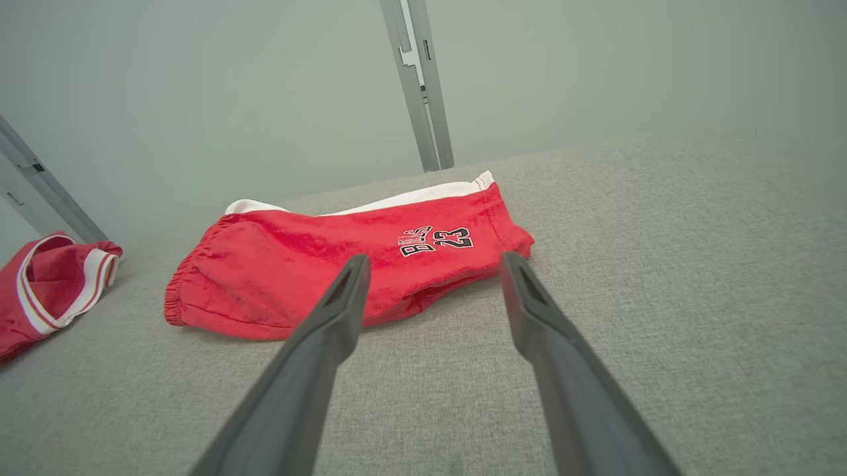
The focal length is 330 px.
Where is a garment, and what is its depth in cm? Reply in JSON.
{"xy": [433, 233], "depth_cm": 29.7}
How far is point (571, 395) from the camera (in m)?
0.06
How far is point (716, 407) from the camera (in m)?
0.15
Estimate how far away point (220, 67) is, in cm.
66.6
